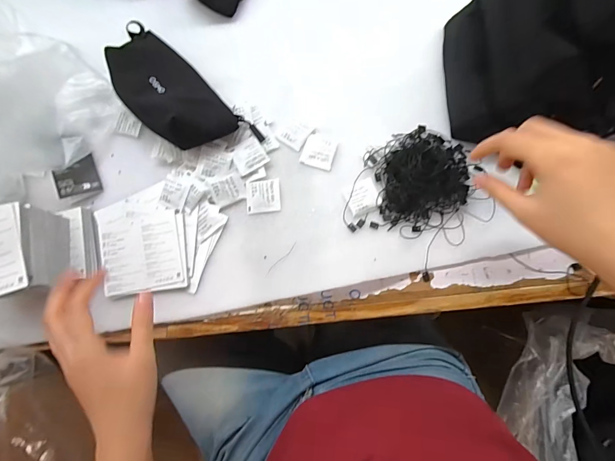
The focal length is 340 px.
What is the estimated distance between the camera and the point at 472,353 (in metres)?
0.778

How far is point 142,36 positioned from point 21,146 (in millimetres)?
220

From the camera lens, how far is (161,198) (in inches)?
17.57

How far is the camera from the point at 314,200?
0.422 metres

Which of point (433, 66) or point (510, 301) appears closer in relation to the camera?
point (510, 301)

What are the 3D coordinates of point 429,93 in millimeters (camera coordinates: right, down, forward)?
(158, -177, 443)

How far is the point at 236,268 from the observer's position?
42.3cm

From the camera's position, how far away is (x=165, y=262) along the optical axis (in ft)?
1.410

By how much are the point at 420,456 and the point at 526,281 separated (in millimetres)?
232

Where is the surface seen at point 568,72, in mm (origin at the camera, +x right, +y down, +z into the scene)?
(242, -146, 318)

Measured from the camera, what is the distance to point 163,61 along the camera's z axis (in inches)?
17.94

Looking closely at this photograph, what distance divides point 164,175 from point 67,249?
0.153 meters

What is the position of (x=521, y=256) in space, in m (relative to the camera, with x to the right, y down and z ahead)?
(0.250, 0.030, 0.401)

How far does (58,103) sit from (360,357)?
0.515 metres

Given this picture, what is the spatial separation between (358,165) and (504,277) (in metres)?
0.215

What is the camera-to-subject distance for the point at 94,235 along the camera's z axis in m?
0.452

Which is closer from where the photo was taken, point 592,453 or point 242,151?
point 242,151

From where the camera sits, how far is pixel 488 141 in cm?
29.1

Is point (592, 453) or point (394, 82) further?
point (592, 453)

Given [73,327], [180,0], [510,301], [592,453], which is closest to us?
[73,327]

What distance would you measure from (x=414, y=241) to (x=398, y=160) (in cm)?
9.9

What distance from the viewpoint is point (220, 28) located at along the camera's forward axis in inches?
19.18

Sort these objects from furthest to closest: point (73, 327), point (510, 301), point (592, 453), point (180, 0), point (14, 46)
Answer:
point (592, 453)
point (180, 0)
point (14, 46)
point (510, 301)
point (73, 327)
